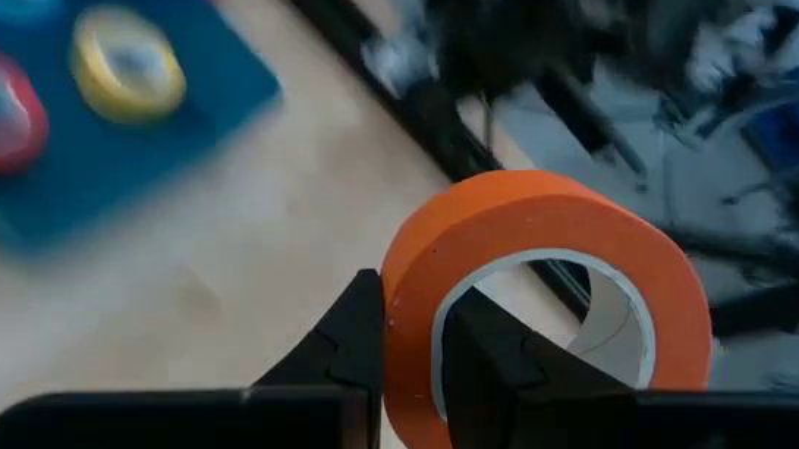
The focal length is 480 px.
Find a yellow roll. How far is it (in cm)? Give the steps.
Location: (126, 68)
Edge pixels: (79, 84), (168, 44)
Apparent size = √((168 − 79)² + (84 − 44)²) = 98 px
Actual size ≈ 6.4 cm
Depth = focal length × actual size / apparent size = 480 × 6.4 / 98 = 31.3 cm
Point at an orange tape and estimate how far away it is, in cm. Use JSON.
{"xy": [513, 212], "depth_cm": 8.2}
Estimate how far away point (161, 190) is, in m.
0.309
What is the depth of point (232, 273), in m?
0.313
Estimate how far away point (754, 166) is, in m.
3.823
